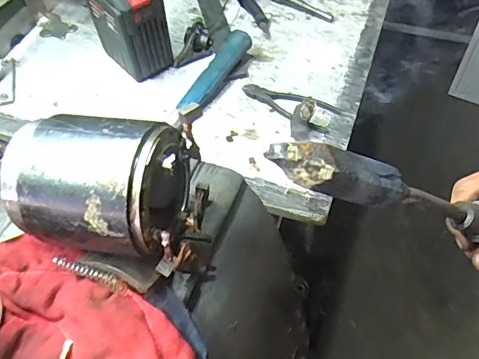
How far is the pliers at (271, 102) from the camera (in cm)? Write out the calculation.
Edge pixels: (245, 94), (327, 128)
Real size across the line of sight ≈ 13.3 cm
Apparent size = √((327 − 245)² + (128 − 94)²) = 89 px
Focal length ≈ 460 px
Depth = focal length × real size / apparent size = 460 × 13.3 / 89 = 68.7 cm
